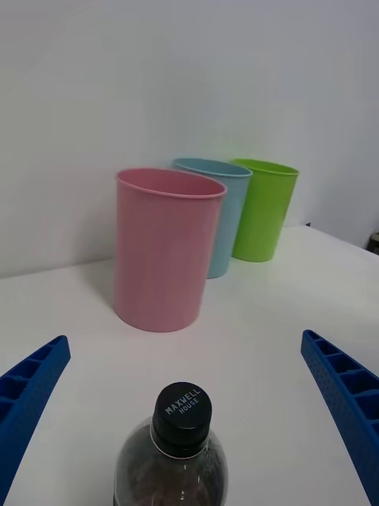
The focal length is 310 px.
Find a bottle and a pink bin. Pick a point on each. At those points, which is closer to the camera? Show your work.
Bottle: at (179, 454), depth ≈ 15.6 cm
Pink bin: at (166, 234), depth ≈ 40.9 cm
Compare the depths: 15.6 < 40.9
Answer: bottle
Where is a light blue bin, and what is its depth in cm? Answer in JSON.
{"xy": [237, 182], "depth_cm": 57.8}
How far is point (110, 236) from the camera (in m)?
0.656
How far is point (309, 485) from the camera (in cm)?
30.5
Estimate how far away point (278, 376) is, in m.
0.430
